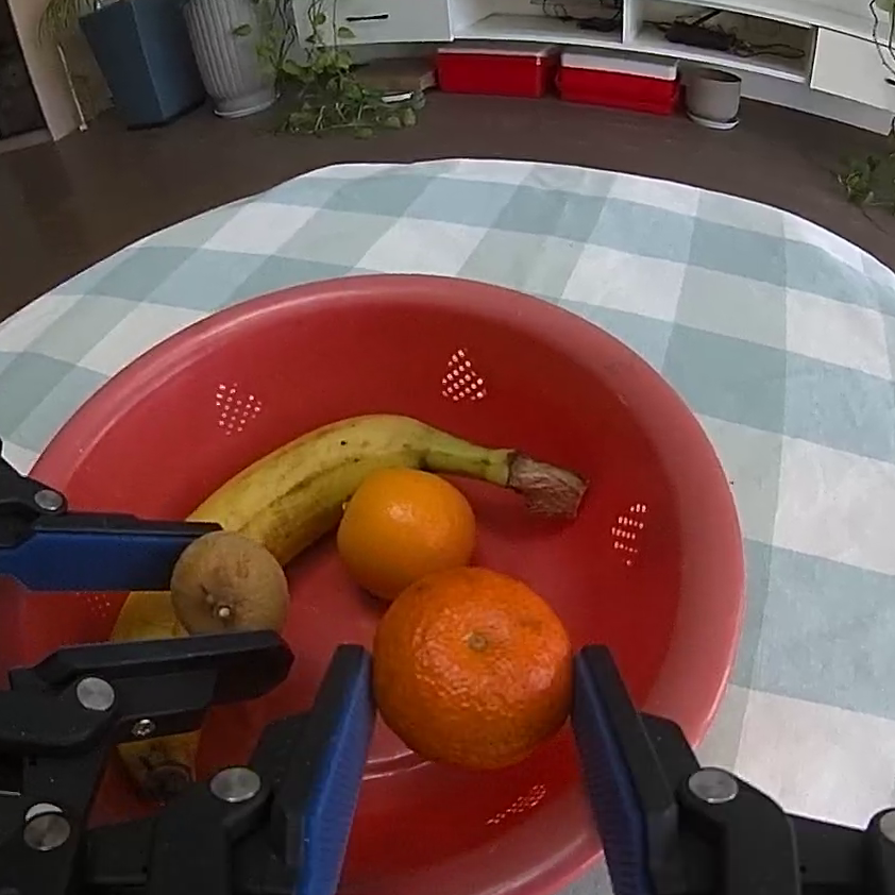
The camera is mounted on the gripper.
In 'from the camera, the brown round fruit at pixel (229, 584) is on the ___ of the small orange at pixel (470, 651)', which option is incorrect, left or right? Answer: right
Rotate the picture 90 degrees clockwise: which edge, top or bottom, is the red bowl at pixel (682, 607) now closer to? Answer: bottom
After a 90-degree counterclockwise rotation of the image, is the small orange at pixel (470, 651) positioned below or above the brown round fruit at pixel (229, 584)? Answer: above
